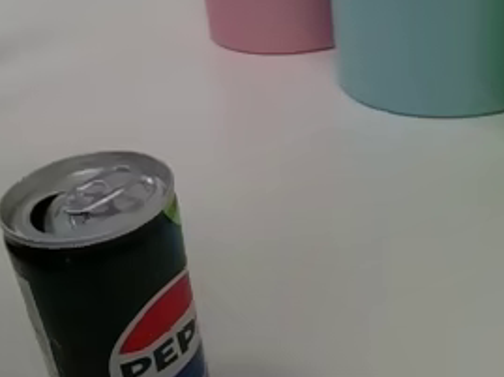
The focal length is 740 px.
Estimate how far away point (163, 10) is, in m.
0.730
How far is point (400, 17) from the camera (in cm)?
43.8
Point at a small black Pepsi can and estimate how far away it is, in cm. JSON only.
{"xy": [117, 319], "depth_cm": 21.3}
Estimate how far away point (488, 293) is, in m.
0.315
